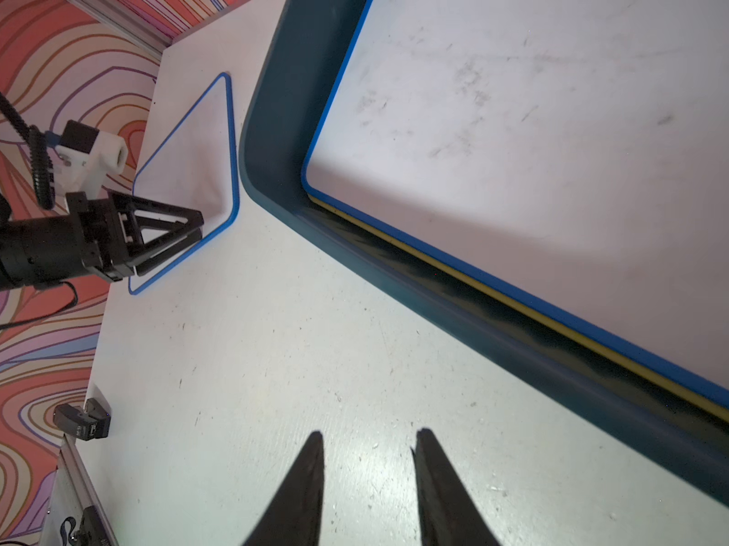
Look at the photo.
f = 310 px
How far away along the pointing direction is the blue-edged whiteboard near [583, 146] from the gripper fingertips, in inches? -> Something like 3.5 in.
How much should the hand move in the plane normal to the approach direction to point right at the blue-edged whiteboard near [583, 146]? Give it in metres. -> Aligning the claw with the blue-edged whiteboard near [583, 146] in the gripper frame takes 0.095 m right and 0.074 m up.
